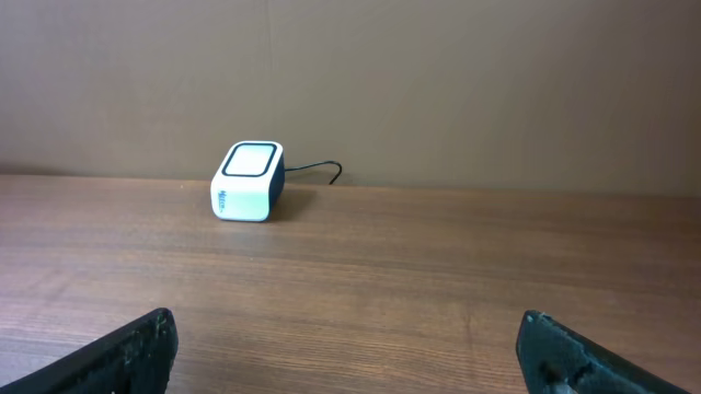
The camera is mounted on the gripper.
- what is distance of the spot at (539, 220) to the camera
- around 51 cm
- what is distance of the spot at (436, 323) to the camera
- around 34 cm
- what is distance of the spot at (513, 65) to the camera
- around 52 cm
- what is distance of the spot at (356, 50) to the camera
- around 54 cm
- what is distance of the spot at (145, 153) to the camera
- around 68 cm
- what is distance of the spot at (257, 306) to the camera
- around 36 cm
